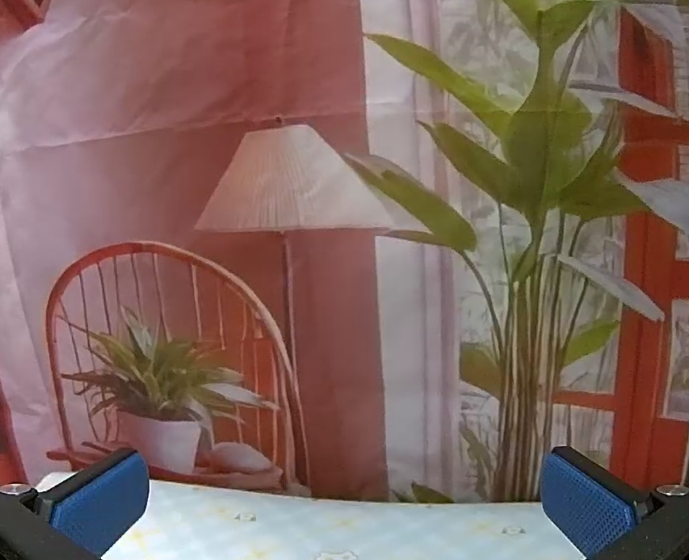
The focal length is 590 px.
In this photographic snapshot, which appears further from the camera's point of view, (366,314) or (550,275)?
(366,314)

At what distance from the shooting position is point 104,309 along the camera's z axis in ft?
2.680

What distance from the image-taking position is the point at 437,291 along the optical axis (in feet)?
2.277

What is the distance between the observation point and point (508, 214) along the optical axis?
651 mm

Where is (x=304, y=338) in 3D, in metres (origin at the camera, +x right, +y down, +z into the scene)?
(-0.050, 0.073, 0.750)

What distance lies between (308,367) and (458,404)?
194 mm

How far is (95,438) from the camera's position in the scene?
88.7 cm

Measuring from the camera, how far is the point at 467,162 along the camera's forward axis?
2.132ft

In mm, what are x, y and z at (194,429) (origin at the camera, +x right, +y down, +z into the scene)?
(-215, 211, 826)

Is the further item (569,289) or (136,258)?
(136,258)

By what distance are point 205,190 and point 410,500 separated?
48.6 cm

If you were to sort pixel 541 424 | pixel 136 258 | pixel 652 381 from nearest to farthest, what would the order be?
pixel 652 381 < pixel 541 424 < pixel 136 258

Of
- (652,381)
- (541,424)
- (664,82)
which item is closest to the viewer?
(664,82)

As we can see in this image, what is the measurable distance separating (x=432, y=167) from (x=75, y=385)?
0.627 metres

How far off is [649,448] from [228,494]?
542 millimetres

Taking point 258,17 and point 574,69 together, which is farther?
point 258,17

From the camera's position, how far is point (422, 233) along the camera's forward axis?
26.84 inches

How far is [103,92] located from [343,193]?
14.01 inches

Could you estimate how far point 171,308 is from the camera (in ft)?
2.583

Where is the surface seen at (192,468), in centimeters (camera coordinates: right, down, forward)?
(-22.5, 27.6, 84.3)

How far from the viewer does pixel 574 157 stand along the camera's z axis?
61.7cm

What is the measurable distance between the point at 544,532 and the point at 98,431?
0.674 m

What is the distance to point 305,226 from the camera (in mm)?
713
